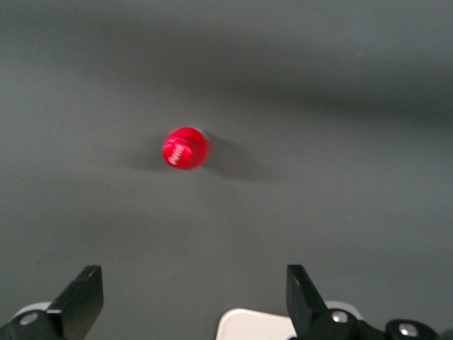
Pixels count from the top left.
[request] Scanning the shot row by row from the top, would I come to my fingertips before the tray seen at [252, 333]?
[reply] yes
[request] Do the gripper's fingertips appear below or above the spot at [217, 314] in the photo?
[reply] above
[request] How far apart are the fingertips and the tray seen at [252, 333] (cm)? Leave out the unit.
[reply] 42.8
